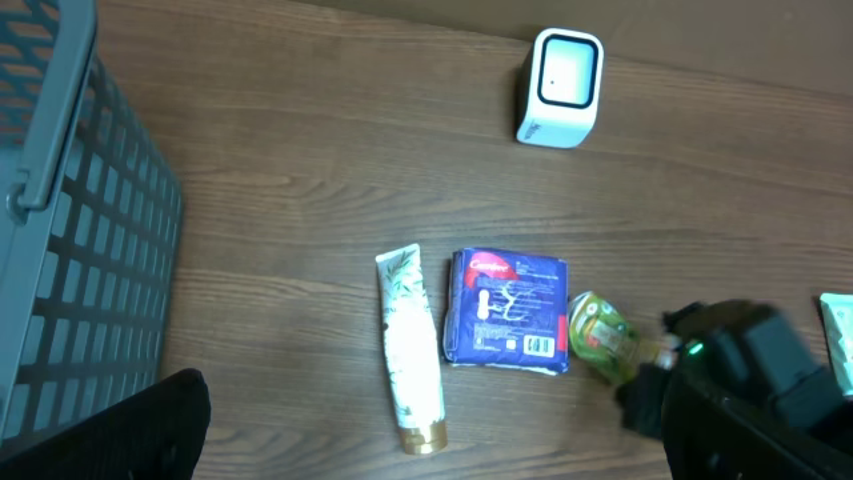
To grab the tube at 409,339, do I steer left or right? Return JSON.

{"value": "left"}

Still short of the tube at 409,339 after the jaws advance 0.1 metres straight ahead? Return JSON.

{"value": true}

